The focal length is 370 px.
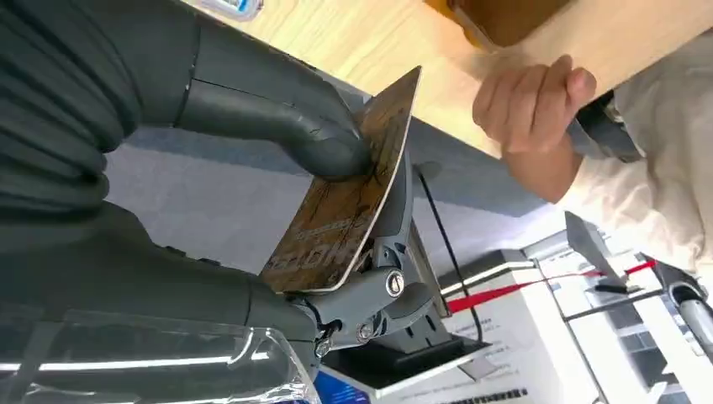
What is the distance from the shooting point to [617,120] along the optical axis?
78.2 cm

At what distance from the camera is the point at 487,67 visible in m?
0.389

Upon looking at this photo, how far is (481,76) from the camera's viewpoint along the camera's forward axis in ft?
1.306
